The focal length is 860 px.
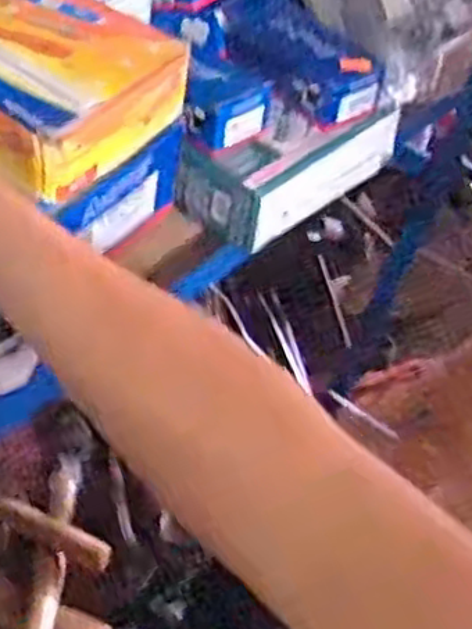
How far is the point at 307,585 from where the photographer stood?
35.2cm

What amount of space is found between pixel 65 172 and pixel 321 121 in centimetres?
21.6

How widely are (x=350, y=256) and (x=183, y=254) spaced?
26.57 inches

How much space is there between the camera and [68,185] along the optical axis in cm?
49.5

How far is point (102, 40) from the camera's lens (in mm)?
517

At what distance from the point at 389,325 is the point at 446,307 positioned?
10.2cm

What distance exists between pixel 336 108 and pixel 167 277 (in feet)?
0.58

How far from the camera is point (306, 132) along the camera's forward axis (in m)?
0.62

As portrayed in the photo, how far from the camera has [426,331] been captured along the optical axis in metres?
1.39

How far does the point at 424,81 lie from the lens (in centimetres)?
69.3

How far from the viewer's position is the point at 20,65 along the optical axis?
50.2 cm

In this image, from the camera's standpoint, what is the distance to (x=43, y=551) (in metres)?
0.91

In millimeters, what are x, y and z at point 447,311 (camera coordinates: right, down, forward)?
(321, -7, 1374)

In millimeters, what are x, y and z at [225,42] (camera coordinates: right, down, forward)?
(-9, -212, 664)

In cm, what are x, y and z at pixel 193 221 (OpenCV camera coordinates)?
(-3.2, -6.9, 63.4)

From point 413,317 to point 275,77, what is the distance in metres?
0.78

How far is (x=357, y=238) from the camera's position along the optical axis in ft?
4.21

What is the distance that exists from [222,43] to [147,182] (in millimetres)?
147
